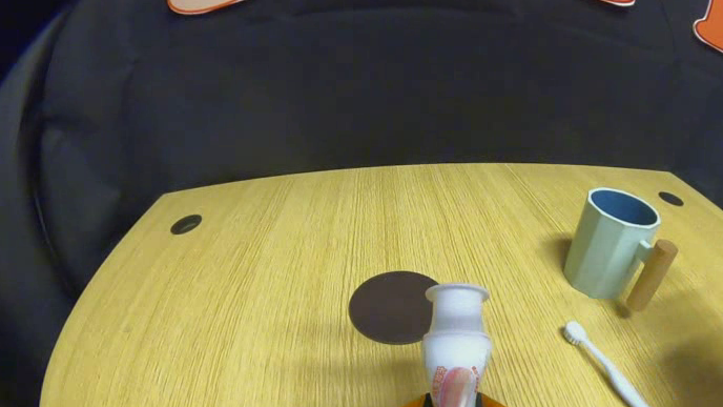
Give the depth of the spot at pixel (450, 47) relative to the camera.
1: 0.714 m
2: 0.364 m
2
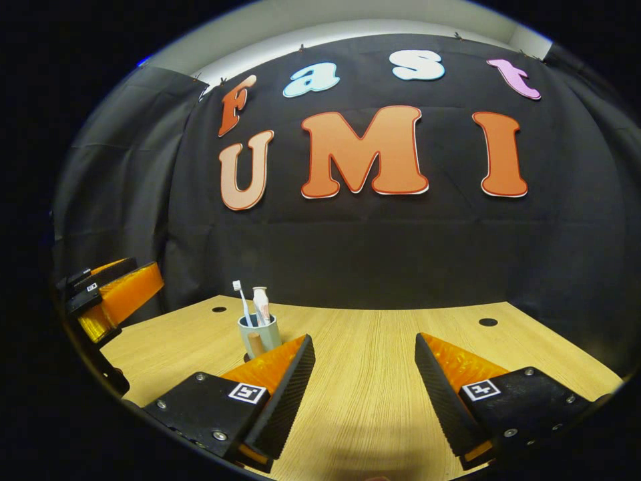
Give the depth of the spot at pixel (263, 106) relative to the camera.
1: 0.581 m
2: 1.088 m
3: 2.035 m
1
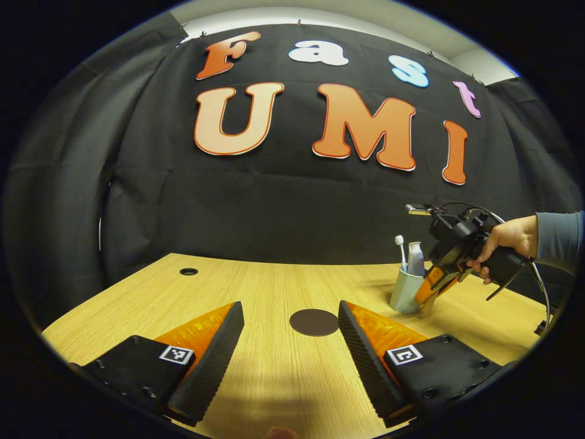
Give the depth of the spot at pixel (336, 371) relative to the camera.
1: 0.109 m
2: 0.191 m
2
